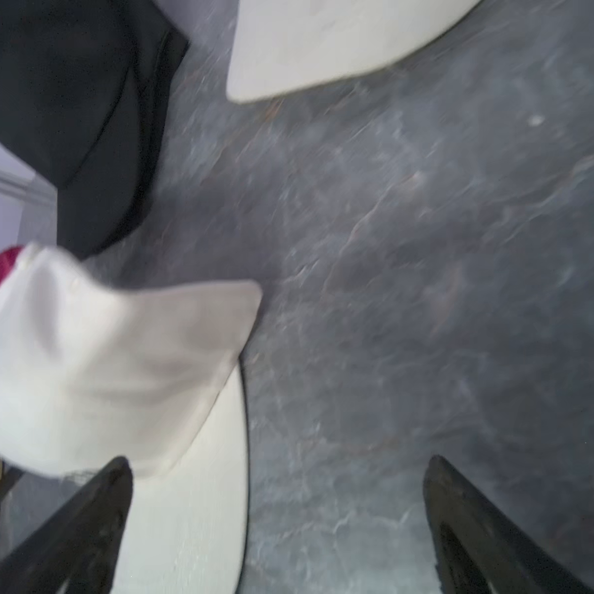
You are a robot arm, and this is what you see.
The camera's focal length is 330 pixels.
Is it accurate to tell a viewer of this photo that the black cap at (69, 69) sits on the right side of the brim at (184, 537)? no
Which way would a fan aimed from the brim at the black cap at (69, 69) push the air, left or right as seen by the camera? left
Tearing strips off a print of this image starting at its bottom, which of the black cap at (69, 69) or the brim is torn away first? the brim
